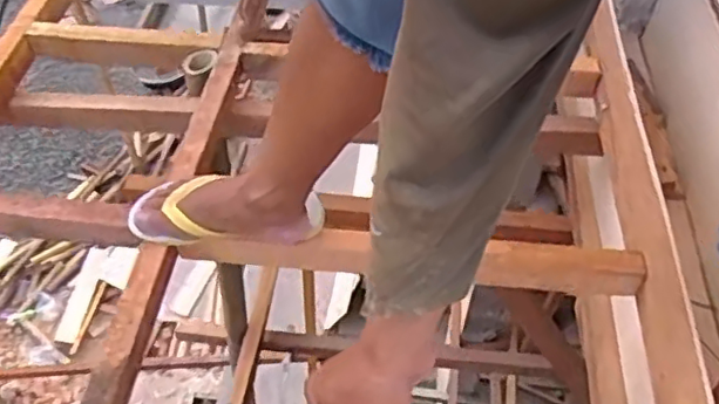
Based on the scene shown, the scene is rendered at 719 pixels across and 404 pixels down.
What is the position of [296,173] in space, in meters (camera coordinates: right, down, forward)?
(-0.075, -0.034, 0.813)

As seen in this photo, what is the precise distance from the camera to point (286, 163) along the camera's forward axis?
790 millimetres

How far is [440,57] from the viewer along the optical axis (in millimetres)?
347

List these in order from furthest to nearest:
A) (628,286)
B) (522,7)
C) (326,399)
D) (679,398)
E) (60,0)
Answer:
(60,0)
(628,286)
(679,398)
(326,399)
(522,7)

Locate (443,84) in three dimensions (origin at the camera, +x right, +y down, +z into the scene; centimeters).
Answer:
(4.2, -6.0, 35.2)

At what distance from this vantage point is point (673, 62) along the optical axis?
3.949 ft

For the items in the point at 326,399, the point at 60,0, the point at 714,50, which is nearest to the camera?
the point at 326,399

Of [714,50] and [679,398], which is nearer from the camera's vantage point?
[679,398]

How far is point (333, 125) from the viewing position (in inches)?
30.29

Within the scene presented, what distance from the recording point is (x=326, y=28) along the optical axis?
0.662 m

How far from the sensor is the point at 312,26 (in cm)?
66.2

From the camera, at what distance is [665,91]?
125.2cm

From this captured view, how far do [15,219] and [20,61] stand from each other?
37.5 cm

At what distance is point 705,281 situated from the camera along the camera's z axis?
1.187 m

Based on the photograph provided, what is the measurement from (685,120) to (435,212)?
98.7 centimetres

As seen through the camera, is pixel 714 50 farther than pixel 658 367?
Yes

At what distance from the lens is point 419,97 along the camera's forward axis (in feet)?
1.184

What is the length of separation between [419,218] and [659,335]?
565mm

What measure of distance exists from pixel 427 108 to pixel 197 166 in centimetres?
70.1

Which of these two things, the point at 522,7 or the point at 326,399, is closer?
the point at 522,7

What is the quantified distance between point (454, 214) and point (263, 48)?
2.790 ft

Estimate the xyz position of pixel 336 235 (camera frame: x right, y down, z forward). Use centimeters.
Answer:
(-3.1, 4.3, 90.2)

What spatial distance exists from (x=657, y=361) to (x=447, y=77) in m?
0.620
